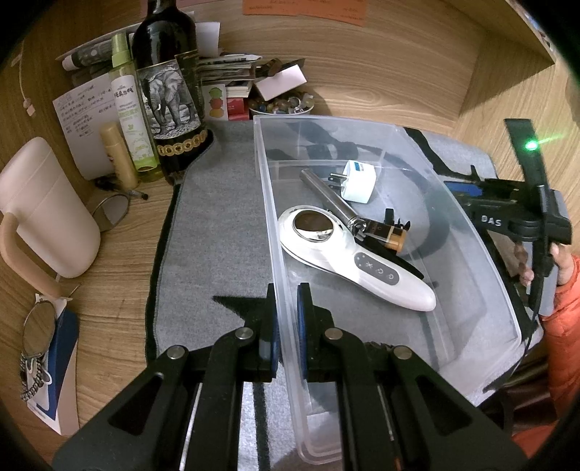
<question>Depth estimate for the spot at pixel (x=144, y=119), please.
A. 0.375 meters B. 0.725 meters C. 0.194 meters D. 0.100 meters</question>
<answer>C.</answer>
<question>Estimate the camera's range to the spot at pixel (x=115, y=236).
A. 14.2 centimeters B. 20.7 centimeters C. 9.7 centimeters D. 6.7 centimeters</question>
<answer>B.</answer>
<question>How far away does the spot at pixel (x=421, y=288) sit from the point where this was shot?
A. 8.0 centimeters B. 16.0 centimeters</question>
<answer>B.</answer>
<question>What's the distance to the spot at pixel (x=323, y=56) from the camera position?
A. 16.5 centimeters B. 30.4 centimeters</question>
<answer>B.</answer>
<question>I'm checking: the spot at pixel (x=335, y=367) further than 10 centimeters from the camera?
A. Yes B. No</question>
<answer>B.</answer>
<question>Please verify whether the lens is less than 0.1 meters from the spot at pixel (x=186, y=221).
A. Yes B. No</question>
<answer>B.</answer>
